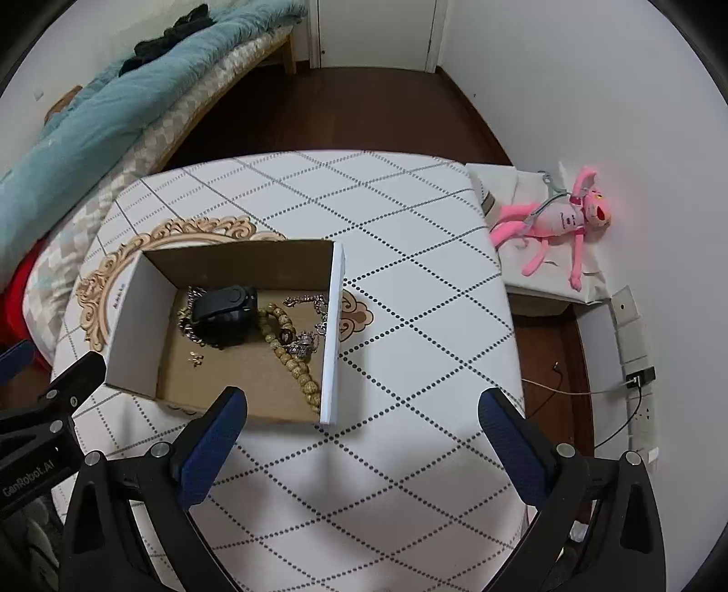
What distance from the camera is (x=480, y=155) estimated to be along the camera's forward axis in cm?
106.4

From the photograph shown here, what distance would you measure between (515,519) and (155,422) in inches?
13.33

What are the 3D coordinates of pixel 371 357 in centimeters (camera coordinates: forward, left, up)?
(22.9, -0.8, -3.9)

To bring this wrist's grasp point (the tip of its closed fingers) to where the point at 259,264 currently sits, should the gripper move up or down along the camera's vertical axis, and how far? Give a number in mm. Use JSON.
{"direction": "up", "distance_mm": 73}

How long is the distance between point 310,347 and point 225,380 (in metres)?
0.081

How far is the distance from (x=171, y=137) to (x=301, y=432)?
0.684 m

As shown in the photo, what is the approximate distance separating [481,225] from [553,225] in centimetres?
46.0

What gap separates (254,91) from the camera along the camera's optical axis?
130.9cm

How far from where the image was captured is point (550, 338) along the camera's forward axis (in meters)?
0.700

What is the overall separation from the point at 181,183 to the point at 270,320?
0.909 feet

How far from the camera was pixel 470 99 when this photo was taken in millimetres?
1170

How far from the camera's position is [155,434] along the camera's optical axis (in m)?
0.189

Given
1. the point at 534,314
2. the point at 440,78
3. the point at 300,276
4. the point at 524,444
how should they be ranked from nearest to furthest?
the point at 524,444
the point at 300,276
the point at 534,314
the point at 440,78

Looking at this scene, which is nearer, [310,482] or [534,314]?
[310,482]

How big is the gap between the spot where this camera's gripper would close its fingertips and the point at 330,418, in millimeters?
32

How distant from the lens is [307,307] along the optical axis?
0.796 ft

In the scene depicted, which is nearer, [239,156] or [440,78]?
[239,156]

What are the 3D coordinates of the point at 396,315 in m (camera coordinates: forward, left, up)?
(0.244, -0.030, -0.005)

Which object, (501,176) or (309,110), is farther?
(309,110)

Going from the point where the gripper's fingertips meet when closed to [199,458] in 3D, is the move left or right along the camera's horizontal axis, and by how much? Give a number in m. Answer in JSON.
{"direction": "left", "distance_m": 0.050}

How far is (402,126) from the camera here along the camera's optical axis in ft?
3.661

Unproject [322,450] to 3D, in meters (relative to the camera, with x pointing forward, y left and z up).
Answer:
(0.198, 0.030, -0.109)

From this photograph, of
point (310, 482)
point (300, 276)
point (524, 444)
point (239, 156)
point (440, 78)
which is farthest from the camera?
point (440, 78)

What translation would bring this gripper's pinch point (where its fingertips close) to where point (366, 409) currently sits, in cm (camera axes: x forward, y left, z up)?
(8.3, -0.3, -4.2)

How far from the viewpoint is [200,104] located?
52.6cm

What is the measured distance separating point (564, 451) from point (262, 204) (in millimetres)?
337

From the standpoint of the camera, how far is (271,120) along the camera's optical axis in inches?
44.20
